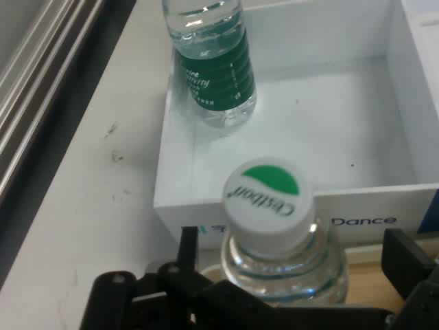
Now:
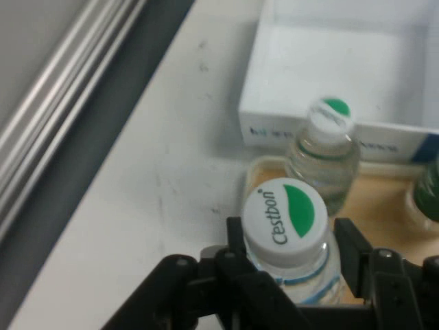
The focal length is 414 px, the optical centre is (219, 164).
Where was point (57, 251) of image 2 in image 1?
out of view
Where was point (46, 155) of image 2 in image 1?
out of view
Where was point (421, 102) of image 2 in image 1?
[407, 148]
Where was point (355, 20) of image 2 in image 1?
[296, 66]
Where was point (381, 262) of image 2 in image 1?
on the gripper
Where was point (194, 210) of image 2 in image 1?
out of view
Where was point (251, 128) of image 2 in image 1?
[182, 226]
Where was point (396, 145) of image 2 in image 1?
[394, 215]
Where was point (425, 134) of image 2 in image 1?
[433, 192]
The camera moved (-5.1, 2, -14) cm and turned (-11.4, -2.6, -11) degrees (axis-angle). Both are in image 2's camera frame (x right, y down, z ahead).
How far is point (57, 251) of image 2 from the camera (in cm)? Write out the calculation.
Same point in image 1: out of view, so can't triangulate
Estimated depth: about 47.0 cm
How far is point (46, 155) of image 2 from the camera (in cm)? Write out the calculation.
Same point in image 1: out of view, so can't triangulate
Estimated depth: about 59.2 cm
